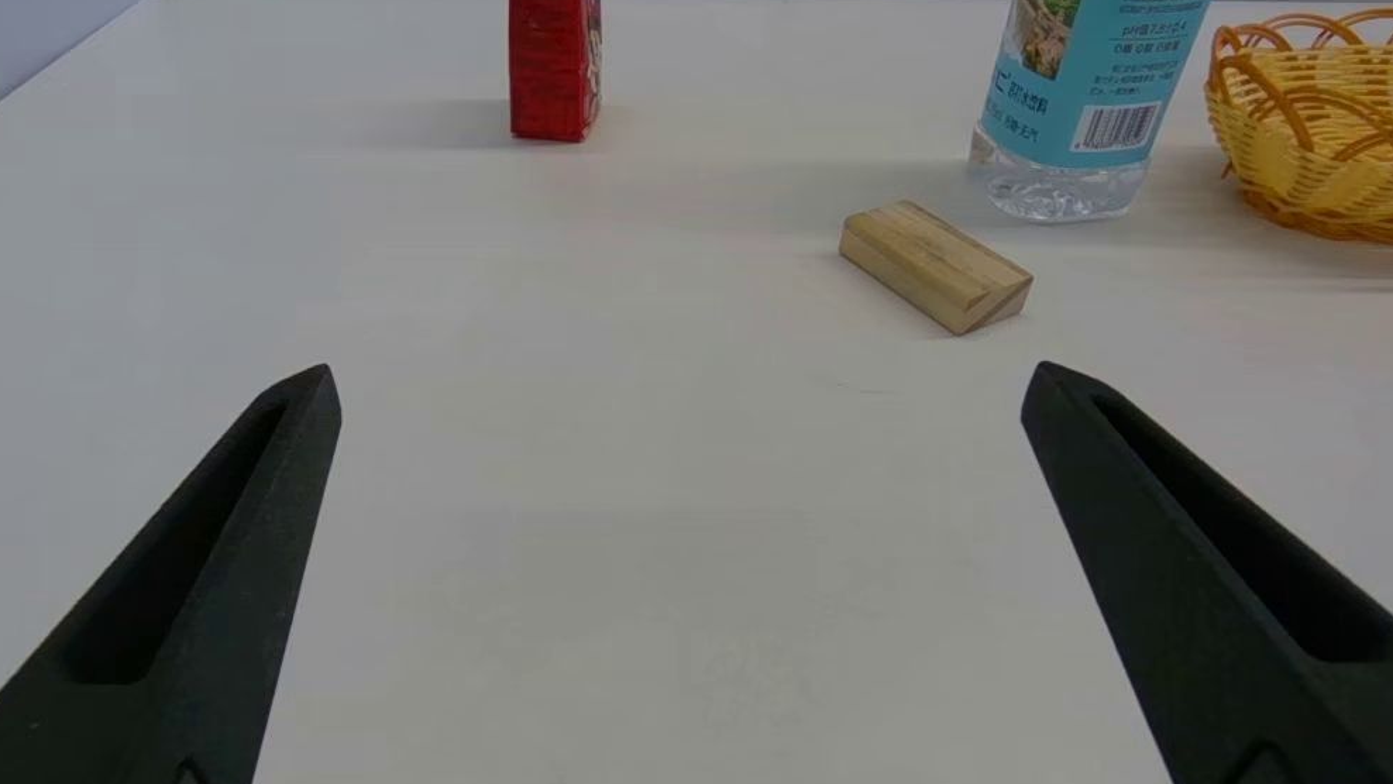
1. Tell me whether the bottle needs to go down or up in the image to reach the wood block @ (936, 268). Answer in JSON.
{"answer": "down"}
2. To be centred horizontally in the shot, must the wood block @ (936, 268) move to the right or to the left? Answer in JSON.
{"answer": "left"}
